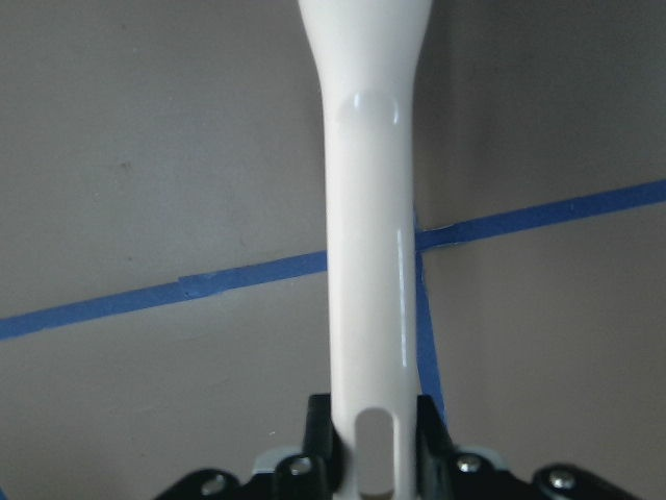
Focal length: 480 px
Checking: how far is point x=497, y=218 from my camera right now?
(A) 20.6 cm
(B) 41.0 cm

(A) 20.6 cm

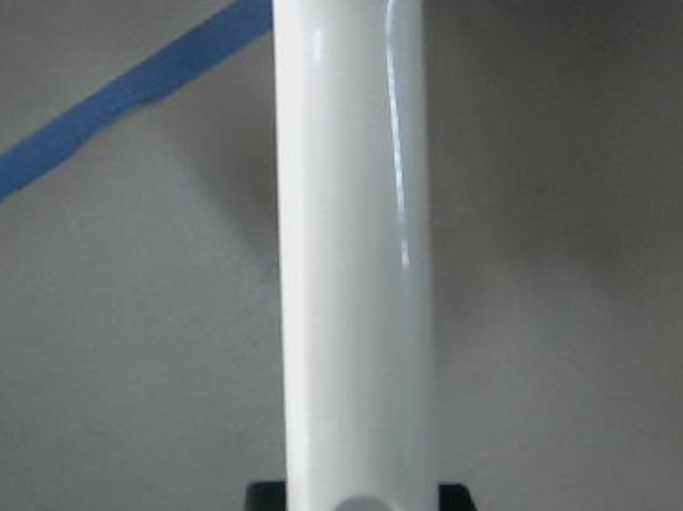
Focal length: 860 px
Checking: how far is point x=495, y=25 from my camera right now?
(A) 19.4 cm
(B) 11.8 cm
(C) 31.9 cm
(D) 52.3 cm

(A) 19.4 cm

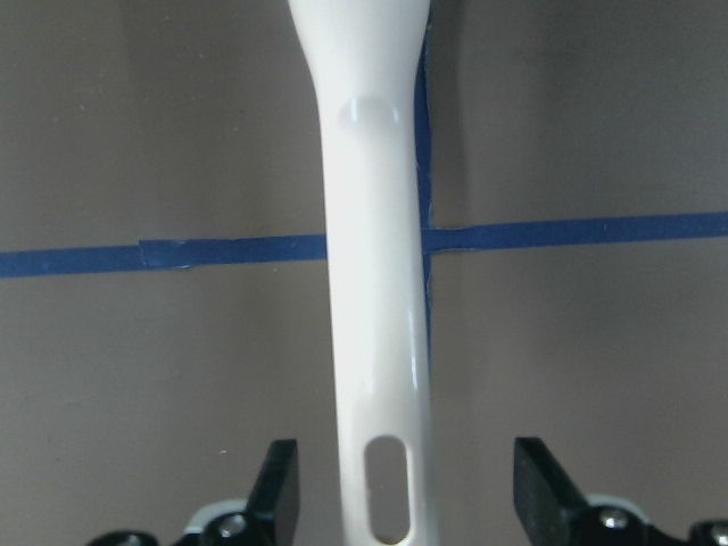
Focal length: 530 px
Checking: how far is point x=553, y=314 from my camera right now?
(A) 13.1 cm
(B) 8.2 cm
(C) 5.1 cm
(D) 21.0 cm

(D) 21.0 cm

